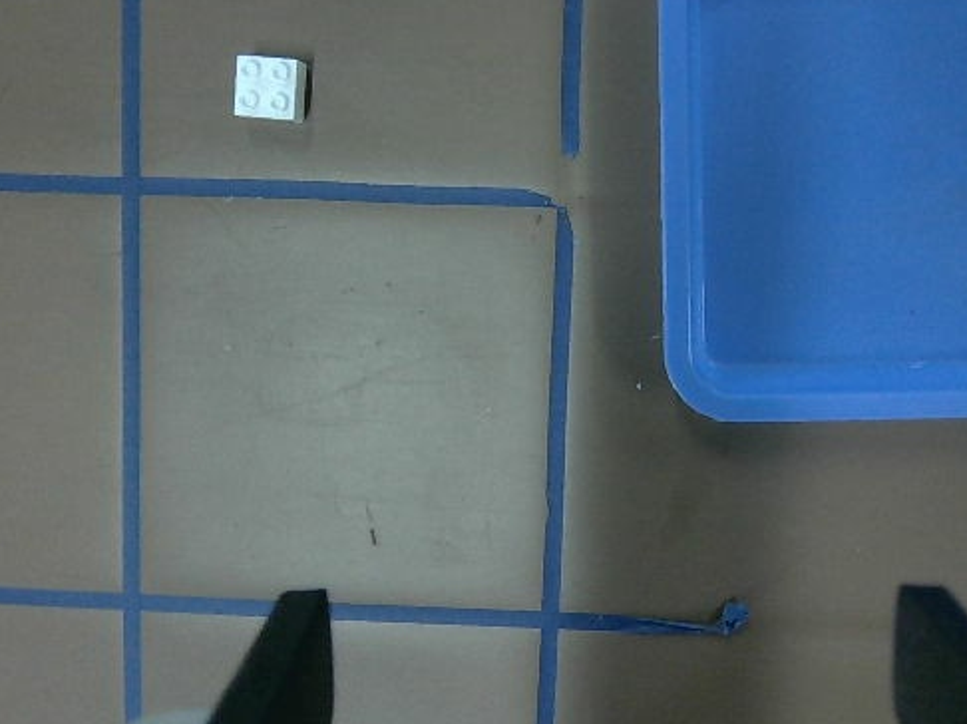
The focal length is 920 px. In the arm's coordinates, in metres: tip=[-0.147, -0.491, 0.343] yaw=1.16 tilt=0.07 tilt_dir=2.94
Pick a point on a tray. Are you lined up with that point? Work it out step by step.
Tray: at (689, 183)
Spot straight below the gripper: (584, 342)
Error right in the image ≈ 0.055 m
Error up in the image ≈ 0.085 m
Image right, in the arm's axes = (cos(yaw), sin(yaw)) = (cos(1.16), sin(1.16)) = (0.399, 0.917)
Image up, in the arm's axes = (-sin(yaw), cos(yaw)) = (-0.917, 0.399)
Move = error right × image right + error up × image up = 0.055 × (0.399, 0.917) + 0.085 × (-0.917, 0.399) = (-0.056, 0.084) m
New position = tip + move = (-0.147, -0.491) + (-0.056, 0.084) = (-0.203, -0.407) m
Distance to move = √((-0.056)² + 0.084²) = 0.101 m
Lined up (within 0.02 m)? 0.101 ≥ 0.02, so no
